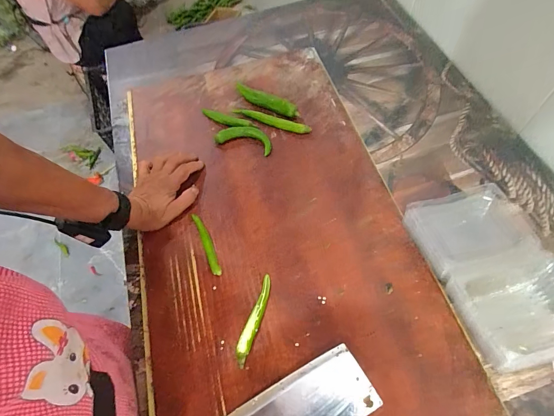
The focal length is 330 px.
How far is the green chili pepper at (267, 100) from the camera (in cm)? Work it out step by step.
Opposite edges: (236, 89), (298, 113)
True size ≈ 12.3 cm
Size in pixels = √((298 - 236)² + (113 - 89)²) = 66 px
Depth = focal length × true size / size in pixels = 330 × 12.3 / 66 = 61.5 cm
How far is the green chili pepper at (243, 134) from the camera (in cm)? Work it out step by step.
Opposite edges: (215, 134), (272, 148)
True size ≈ 10.5 cm
Size in pixels = √((272 - 215)² + (148 - 134)²) = 59 px
Depth = focal length × true size / size in pixels = 330 × 10.5 / 59 = 58.7 cm
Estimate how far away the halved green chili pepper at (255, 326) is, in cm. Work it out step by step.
Opposite edges: (270, 279), (237, 362)
True size ≈ 11.8 cm
Size in pixels = √((270 - 237)² + (362 - 279)²) = 89 px
Depth = focal length × true size / size in pixels = 330 × 11.8 / 89 = 43.8 cm
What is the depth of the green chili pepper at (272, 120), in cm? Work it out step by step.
Opposite edges: (233, 110), (311, 132)
True size ≈ 14.8 cm
Size in pixels = √((311 - 233)² + (132 - 110)²) = 81 px
Depth = focal length × true size / size in pixels = 330 × 14.8 / 81 = 60.3 cm
